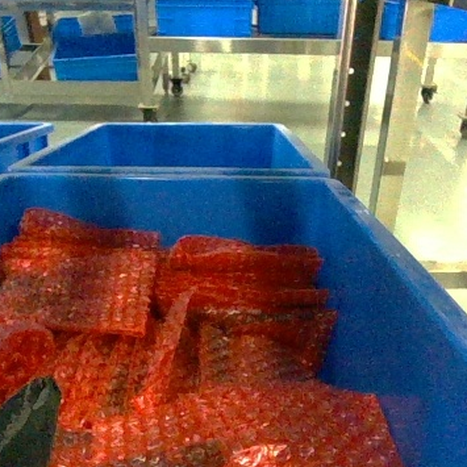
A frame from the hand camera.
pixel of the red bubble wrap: (186, 440)
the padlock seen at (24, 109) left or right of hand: Not in frame
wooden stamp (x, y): Not in this picture
